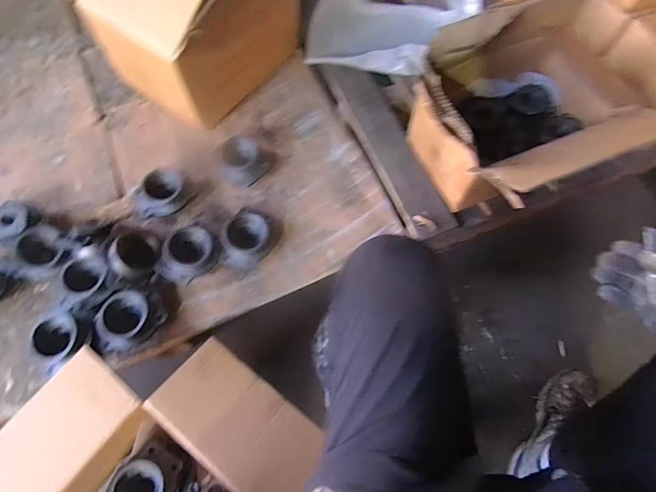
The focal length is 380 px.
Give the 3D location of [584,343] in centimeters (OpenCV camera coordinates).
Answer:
(56.2, 21.4, 82.2)

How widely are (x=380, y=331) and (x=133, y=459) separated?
563 mm

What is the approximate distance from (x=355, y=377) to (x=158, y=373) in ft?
1.795

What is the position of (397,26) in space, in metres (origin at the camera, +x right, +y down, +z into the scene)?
(0.177, -0.558, 0.957)

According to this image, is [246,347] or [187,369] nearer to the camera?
[187,369]

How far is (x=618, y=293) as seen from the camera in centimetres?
45.1

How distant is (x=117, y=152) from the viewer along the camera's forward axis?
86.7cm

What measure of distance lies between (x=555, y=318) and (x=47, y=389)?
39.00 inches

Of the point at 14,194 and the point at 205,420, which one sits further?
the point at 14,194

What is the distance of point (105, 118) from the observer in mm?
903

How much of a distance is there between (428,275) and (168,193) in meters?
0.628

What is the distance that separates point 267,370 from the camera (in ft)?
2.824

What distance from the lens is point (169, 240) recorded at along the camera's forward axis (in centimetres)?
71.8

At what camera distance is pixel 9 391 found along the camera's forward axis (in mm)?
682

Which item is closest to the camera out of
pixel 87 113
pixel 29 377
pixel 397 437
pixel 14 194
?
pixel 397 437

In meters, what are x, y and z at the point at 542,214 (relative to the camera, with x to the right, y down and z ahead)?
(0.461, -0.067, 0.807)

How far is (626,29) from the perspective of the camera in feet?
2.433

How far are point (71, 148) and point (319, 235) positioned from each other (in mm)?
617

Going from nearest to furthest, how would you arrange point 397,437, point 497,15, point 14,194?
point 397,437, point 497,15, point 14,194

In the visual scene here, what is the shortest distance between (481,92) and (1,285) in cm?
106.6

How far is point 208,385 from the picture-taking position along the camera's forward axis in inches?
23.81

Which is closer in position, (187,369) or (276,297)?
(187,369)

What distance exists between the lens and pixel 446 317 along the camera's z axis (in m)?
0.386
